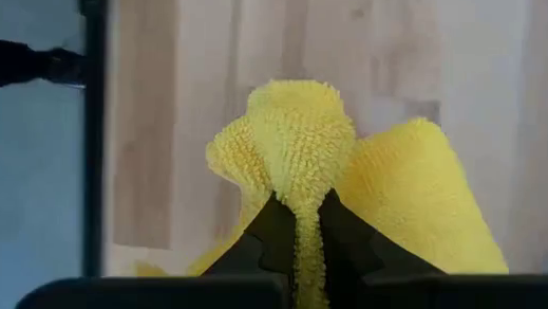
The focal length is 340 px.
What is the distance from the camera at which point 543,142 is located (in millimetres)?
224

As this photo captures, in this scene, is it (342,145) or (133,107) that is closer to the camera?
(342,145)

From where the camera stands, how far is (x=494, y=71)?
22.3cm

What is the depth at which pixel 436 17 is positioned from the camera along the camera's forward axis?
0.223m

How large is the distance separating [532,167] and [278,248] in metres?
0.233

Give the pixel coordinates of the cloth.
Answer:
(299,232)

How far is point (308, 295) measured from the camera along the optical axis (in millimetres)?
81

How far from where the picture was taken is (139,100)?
24.8 centimetres

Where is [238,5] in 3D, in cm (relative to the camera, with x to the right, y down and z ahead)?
(-2.5, -10.3, 23.5)

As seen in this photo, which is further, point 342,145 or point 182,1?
point 182,1

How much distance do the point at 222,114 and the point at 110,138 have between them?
87mm

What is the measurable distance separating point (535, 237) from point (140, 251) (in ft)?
0.910

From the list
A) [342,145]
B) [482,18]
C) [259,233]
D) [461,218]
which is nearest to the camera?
[259,233]

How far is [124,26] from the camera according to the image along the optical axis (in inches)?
9.63

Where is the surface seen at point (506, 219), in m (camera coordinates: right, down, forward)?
(0.155, 0.043, 0.230)

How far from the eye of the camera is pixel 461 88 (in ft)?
0.740

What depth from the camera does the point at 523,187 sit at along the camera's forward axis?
8.95 inches

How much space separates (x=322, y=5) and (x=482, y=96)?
12.2 cm
